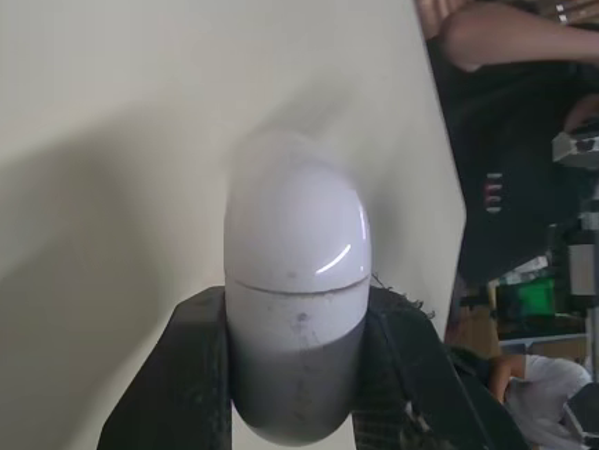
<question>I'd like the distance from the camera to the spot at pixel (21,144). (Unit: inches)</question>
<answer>Approx. 3.6 inches.</answer>
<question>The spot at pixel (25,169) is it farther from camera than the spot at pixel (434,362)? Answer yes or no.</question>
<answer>Yes.</answer>
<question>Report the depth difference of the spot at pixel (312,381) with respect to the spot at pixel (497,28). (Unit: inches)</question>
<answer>Approx. -37.6 inches.</answer>
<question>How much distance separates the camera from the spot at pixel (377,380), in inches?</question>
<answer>Approx. 2.8 inches.</answer>
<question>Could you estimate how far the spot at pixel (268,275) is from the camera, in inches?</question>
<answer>Approx. 2.7 inches.</answer>
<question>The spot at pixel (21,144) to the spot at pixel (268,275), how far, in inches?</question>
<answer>Approx. 2.1 inches.</answer>
